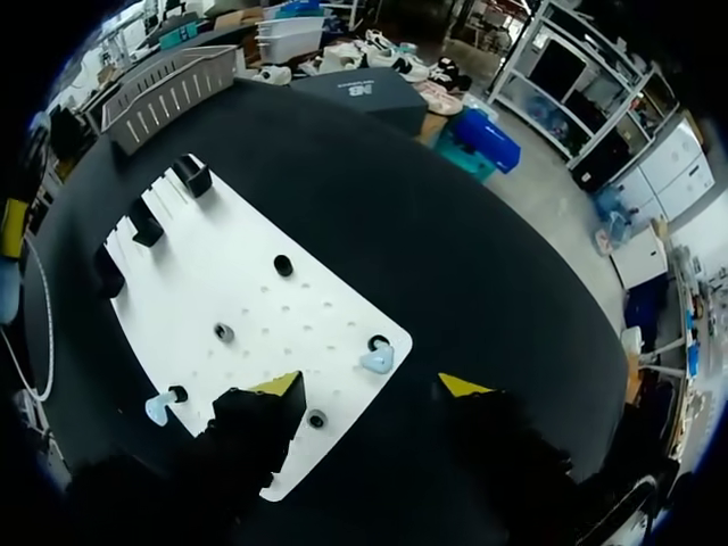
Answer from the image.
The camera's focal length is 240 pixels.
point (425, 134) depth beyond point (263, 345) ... 496 millimeters
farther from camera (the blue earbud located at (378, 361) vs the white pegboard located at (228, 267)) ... The white pegboard
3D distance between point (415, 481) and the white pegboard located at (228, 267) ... 206 millimeters
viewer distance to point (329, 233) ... 179 millimeters
